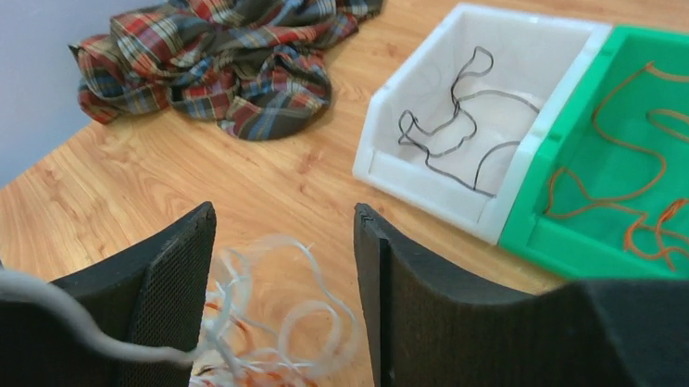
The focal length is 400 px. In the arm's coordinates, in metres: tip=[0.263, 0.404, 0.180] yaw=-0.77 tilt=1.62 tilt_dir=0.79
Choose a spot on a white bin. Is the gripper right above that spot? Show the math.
White bin: pixel (543, 46)
Going straight down, the gripper lands at: (357, 354)
Error right in the image ≈ 0.183 m
Error up in the image ≈ 0.203 m
Image right, in the arm's axes = (cos(yaw), sin(yaw)) = (cos(-0.77), sin(-0.77)) = (0.718, -0.696)
Image up, in the arm's axes = (-sin(yaw), cos(yaw)) = (0.696, 0.718)
Move = error right × image right + error up × image up = 0.183 × (0.718, -0.696) + 0.203 × (0.696, 0.718) = (0.273, 0.018) m
Goal = tip + move = (0.263, 0.404) + (0.273, 0.018) = (0.536, 0.422) m
Length of the move = √(0.273² + 0.018²) = 0.274 m
Lined up (within 0.02 m)? 0.274 ≥ 0.02, so no
